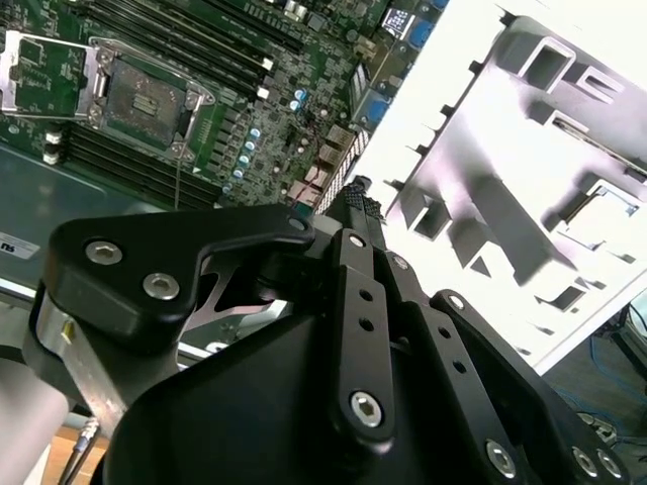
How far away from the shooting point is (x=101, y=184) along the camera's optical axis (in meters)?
0.371

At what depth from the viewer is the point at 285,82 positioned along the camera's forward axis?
1.045ft

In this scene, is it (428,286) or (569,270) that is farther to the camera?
(428,286)

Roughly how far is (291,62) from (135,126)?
0.144m

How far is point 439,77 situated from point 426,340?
0.299m

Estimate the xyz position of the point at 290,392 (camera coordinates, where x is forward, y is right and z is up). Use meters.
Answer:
(0.069, -0.005, -0.026)

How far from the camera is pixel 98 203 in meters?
0.350

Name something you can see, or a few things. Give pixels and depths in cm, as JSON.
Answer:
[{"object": "fixture", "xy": [475, 216], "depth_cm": 39.3}]

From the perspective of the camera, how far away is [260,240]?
0.100 meters

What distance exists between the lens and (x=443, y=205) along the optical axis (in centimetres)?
37.1

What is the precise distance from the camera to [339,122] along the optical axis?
12.75 inches

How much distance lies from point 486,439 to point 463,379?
0.014 meters

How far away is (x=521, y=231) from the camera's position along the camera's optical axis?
0.296 meters

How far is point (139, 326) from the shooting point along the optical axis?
0.223ft

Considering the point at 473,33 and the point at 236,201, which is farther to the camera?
the point at 236,201

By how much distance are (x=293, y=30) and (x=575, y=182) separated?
28.6 cm

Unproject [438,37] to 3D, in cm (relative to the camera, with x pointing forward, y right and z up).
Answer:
(16.4, 4.8, 8.4)

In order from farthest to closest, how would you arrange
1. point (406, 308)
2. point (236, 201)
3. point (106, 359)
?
1. point (236, 201)
2. point (406, 308)
3. point (106, 359)
